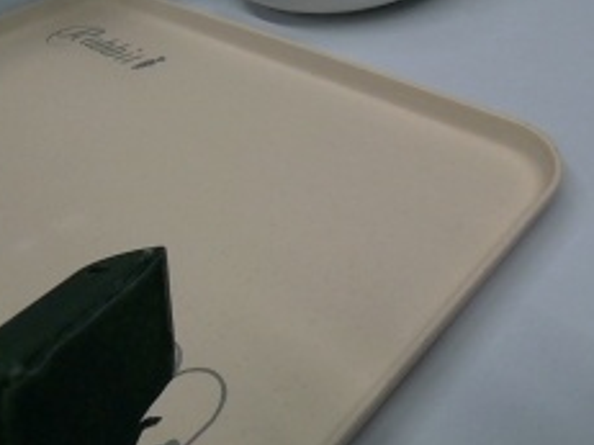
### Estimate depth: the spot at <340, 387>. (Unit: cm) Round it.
Estimated at 17 centimeters.

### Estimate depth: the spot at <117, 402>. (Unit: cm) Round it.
Estimated at 8 centimeters.

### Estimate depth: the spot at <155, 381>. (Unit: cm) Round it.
Estimated at 9 centimeters.

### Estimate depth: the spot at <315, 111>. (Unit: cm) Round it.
Estimated at 28 centimeters.

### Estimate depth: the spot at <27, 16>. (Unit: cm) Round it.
Estimated at 42 centimeters.

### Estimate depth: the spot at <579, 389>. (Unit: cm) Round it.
Estimated at 16 centimeters.

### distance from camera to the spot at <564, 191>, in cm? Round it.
Depth: 22 centimeters.

